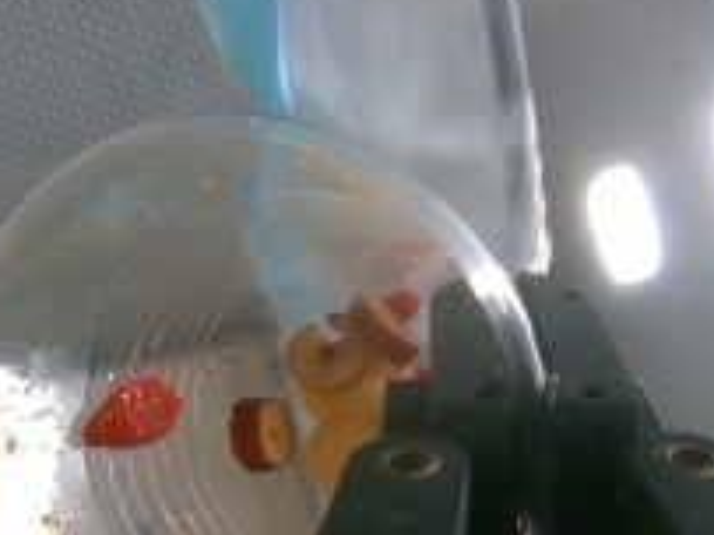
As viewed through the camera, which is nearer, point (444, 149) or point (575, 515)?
point (575, 515)

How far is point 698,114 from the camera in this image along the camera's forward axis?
2.466 meters

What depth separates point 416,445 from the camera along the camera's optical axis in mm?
74

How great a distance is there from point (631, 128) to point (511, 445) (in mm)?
2611

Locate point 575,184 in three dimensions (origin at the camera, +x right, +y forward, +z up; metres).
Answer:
(0.735, 2.512, 0.277)

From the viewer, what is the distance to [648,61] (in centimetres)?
246.5

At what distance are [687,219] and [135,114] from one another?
8.441 feet

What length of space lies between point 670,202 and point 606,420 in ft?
8.649

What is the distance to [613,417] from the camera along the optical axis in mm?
76

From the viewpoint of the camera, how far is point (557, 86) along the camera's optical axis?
2495mm

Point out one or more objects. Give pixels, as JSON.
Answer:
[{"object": "cup", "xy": [198, 322]}]

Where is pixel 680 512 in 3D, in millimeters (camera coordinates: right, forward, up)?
(27, 60, -20)

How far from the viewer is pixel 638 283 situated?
2.518 meters

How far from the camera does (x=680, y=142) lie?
8.121 feet

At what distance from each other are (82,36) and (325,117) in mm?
65

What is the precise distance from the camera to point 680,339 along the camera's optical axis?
2.521 m

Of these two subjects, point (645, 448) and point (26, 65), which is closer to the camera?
point (645, 448)
